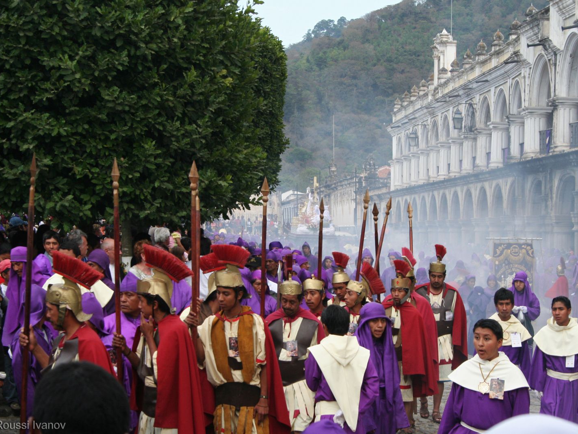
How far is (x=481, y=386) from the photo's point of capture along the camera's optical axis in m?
5.99

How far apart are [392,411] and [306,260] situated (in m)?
6.43

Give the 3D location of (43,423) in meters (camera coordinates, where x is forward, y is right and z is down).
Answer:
(3.02, -0.90, 0.76)

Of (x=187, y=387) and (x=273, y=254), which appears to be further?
(x=273, y=254)

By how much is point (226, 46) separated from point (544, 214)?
19283 millimetres

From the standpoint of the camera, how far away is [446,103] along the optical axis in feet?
147

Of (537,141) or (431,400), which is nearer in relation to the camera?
(431,400)

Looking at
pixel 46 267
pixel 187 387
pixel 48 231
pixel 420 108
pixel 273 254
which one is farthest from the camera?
pixel 420 108

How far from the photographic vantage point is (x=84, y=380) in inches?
121

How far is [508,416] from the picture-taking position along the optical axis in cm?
597

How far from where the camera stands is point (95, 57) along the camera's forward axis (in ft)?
37.5

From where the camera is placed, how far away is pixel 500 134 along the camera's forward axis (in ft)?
119

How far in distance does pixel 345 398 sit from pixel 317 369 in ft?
1.03

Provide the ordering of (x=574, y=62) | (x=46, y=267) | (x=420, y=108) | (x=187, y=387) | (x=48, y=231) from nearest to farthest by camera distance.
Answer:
(x=187, y=387)
(x=46, y=267)
(x=48, y=231)
(x=574, y=62)
(x=420, y=108)

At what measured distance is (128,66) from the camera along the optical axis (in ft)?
38.7

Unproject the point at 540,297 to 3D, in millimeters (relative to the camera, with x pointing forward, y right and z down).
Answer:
(20136, 6242, 2007)

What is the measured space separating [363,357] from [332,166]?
235ft

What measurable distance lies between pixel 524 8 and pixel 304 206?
26481 millimetres

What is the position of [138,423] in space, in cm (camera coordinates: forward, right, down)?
(610, -112, 154)

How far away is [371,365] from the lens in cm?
649

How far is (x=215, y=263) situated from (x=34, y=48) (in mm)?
6099

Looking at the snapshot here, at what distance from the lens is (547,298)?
1945cm
